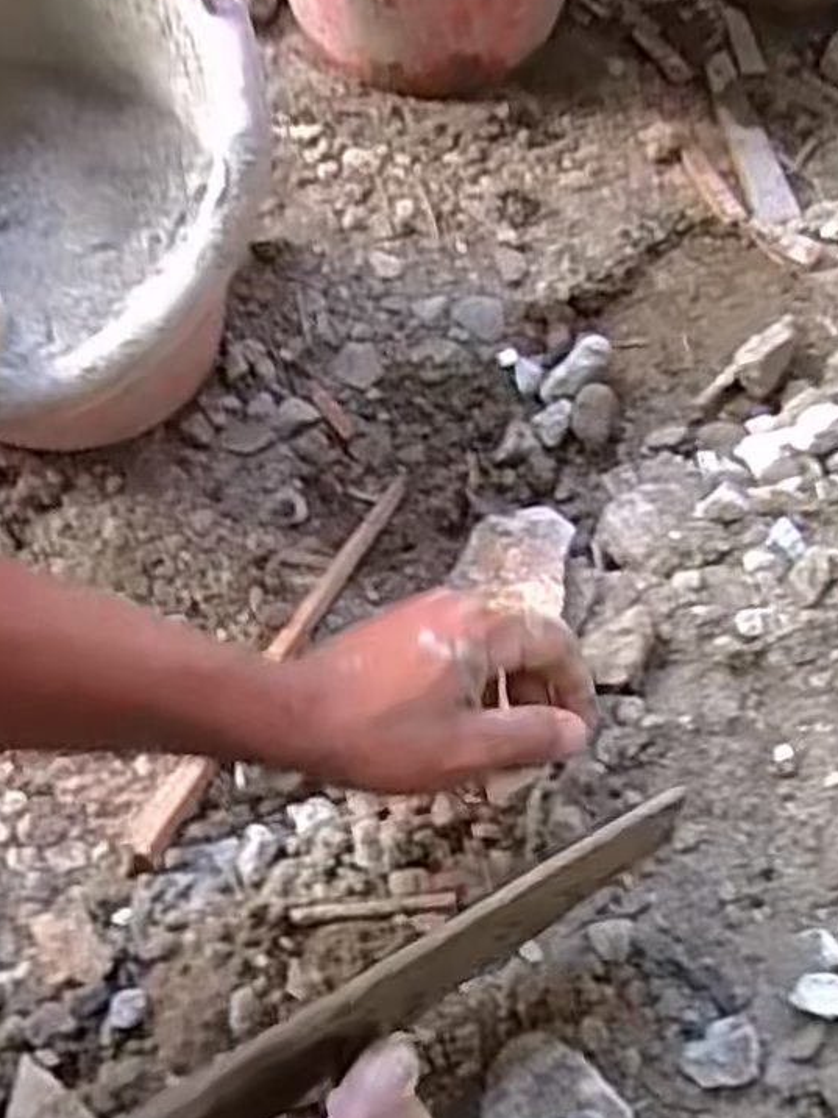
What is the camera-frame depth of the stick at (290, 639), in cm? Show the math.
Opposite edges: (405, 488), (130, 863)
True size across the view ≈ 25.4 cm
Size in the image = √((405 − 130)² + (863 − 488)²) = 465 px
Focal length ≈ 1100 px
Depth = focal length × true size / size in the image = 1100 × 25.4 / 465 = 60.1 cm
